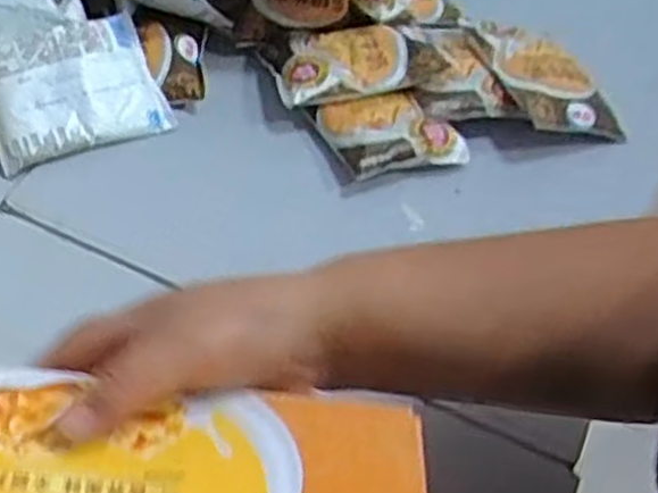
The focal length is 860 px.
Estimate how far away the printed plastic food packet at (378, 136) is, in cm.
62.6
